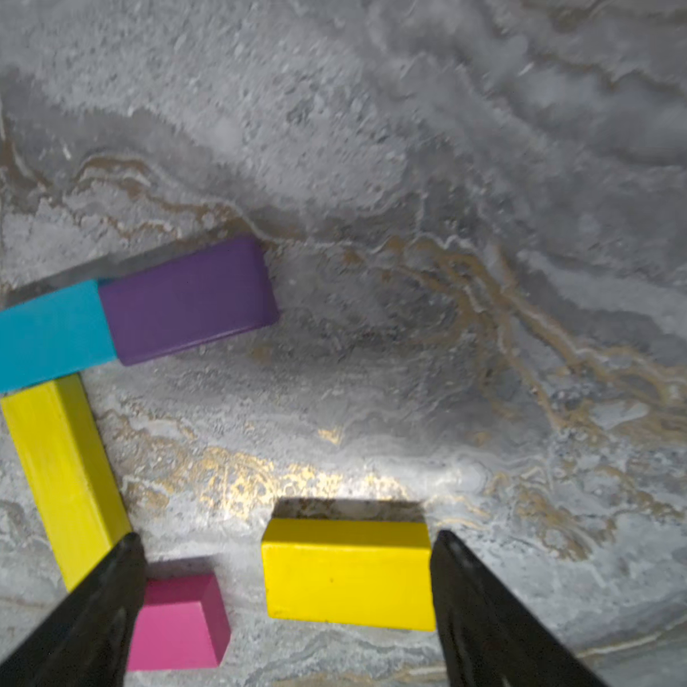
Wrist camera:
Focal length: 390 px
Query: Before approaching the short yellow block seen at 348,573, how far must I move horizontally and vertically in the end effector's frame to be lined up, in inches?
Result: Shift 0.8 inches right and 1.8 inches down.
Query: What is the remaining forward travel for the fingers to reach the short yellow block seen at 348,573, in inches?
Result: It's 1.1 inches.
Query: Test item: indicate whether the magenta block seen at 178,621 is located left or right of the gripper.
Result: left
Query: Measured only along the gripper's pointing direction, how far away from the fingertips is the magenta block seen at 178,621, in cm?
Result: Roughly 2.9 centimeters.
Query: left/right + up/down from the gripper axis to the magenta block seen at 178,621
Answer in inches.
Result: Go 1.9 inches left and 3.1 inches down.
